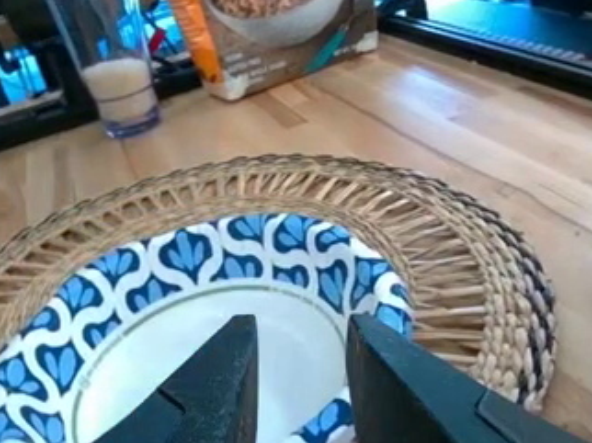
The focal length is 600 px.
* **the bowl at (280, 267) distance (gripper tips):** 0.210 m
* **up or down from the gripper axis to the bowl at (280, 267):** down
